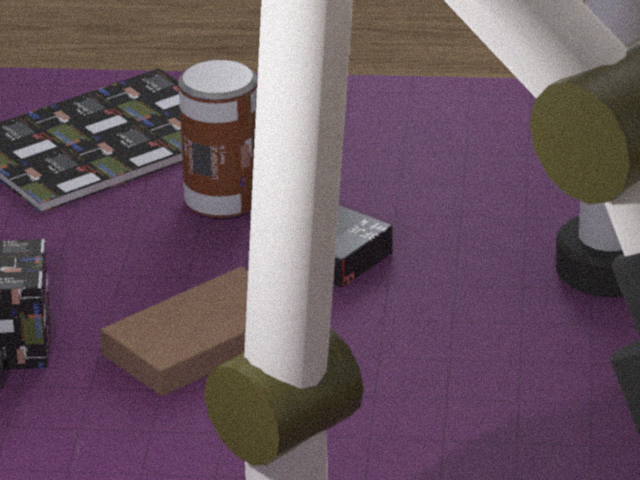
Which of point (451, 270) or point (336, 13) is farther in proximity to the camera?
point (451, 270)

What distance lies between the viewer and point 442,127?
250.8 centimetres

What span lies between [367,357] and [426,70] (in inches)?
79.73

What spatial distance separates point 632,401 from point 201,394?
69.2 centimetres

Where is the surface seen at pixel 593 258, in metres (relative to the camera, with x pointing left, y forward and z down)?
(-0.219, 2.245, 0.015)

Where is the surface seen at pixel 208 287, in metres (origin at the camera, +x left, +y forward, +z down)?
(0.089, 2.239, 0.038)

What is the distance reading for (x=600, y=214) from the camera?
223.9 cm

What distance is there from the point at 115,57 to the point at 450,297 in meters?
2.043

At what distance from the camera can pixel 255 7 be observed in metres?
4.376

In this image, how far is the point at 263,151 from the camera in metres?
1.706

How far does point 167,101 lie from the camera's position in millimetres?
2539

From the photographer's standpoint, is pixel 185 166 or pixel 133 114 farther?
pixel 133 114

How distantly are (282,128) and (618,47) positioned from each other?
24.7cm

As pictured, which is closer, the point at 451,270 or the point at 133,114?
the point at 451,270

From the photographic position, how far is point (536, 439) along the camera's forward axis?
2092mm

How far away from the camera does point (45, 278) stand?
2203 millimetres

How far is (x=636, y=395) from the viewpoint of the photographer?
150.7 cm
